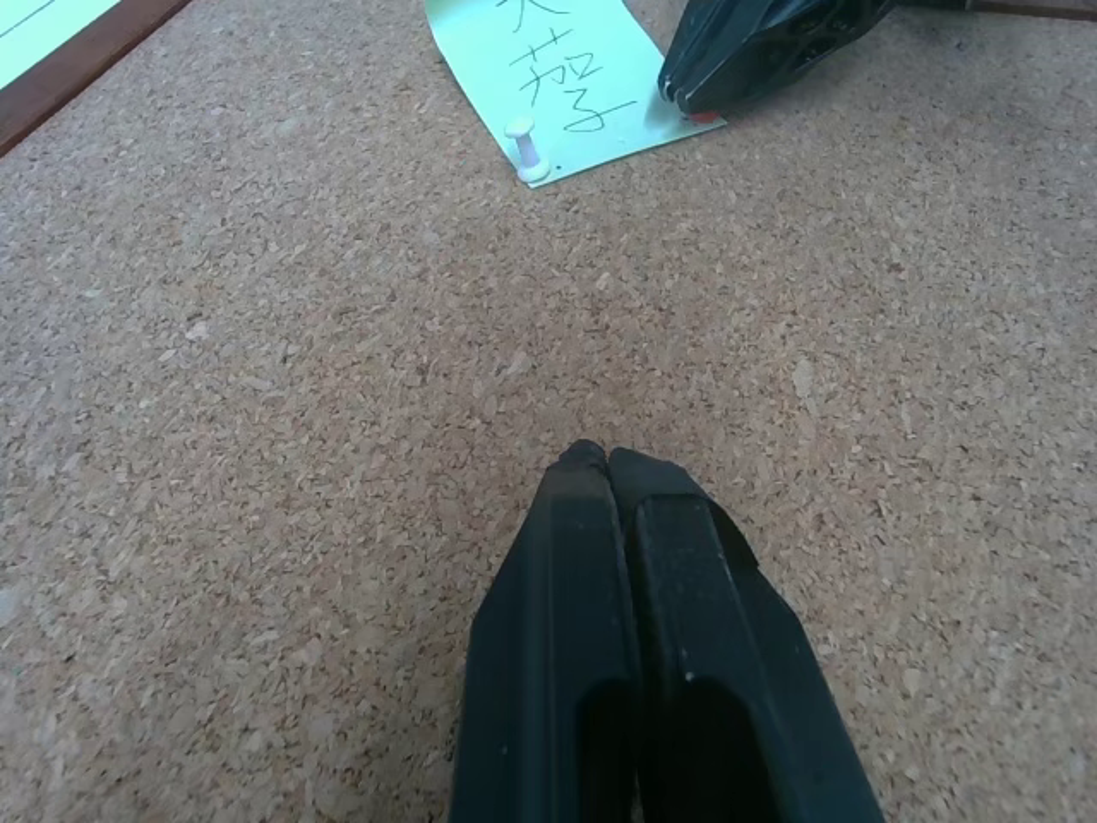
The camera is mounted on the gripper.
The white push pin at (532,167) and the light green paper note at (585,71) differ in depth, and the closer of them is the white push pin.
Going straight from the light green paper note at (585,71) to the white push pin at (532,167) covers 1.7 inches.
